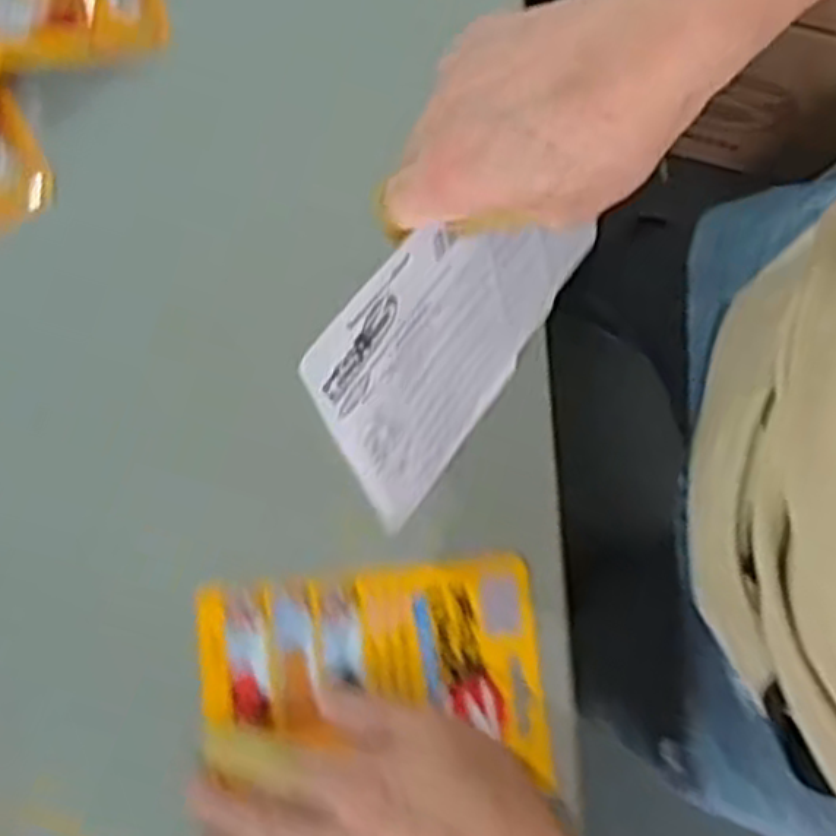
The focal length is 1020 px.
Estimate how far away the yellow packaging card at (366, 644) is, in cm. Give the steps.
Opposite edges: (198, 673), (543, 673)
True size ≈ 16.5 cm
Size in pixels = 543 − 198 = 345 px
Depth = focal length × true size / size in pixels = 1020 × 16.5 / 345 = 48.8 cm
